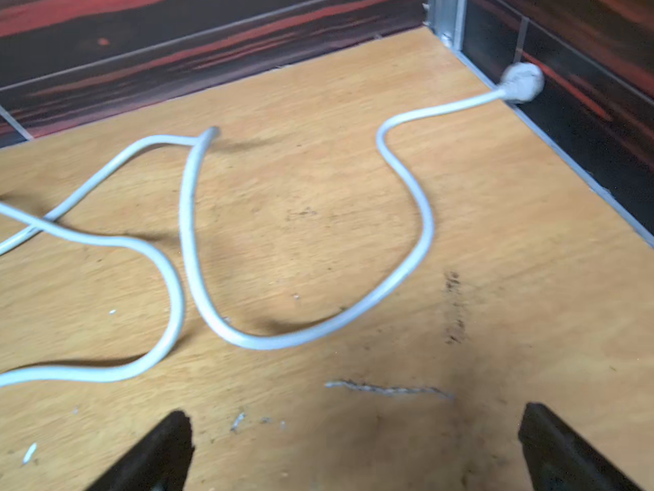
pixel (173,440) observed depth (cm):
9.0
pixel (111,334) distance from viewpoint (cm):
22.2
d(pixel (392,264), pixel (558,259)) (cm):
9.5
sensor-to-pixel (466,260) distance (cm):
20.2
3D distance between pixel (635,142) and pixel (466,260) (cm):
15.1
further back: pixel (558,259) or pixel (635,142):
pixel (635,142)
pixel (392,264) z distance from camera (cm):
20.9
